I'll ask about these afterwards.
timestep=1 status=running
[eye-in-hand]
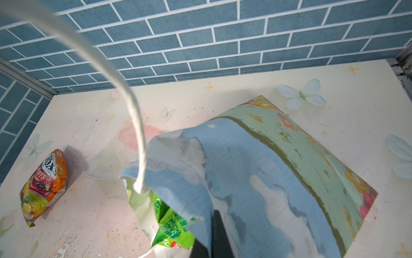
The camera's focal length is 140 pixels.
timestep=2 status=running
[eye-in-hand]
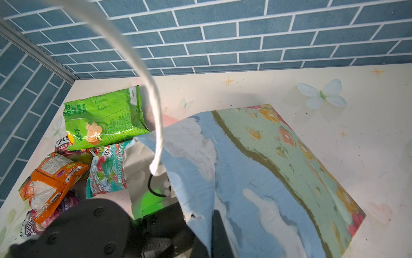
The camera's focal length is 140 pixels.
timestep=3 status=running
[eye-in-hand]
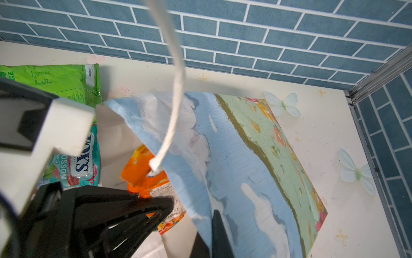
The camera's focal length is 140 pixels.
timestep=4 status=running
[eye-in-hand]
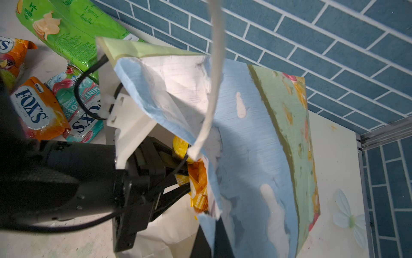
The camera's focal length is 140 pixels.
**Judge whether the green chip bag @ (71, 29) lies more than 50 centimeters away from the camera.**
nope

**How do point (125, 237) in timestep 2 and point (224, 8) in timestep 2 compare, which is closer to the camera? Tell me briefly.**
It's point (125, 237) in timestep 2.

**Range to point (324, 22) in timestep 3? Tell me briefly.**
Depth: 34 centimeters.

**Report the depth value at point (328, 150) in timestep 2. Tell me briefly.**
Depth: 33 centimeters.

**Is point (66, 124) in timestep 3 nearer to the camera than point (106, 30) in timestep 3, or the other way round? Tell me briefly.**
It's point (66, 124) in timestep 3.

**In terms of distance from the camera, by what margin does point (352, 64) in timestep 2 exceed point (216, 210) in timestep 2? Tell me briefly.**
Point (352, 64) in timestep 2 is farther by 33 centimeters.

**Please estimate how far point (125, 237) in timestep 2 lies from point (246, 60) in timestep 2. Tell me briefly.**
roughly 47 centimeters

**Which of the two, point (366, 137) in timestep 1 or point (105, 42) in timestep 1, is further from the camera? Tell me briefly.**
The more distant is point (105, 42) in timestep 1.

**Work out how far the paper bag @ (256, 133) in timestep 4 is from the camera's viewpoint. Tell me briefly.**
12 centimeters or so.

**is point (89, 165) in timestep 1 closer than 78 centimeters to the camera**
yep

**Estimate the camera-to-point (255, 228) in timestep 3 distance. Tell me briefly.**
Roughly 11 centimeters from the viewpoint.

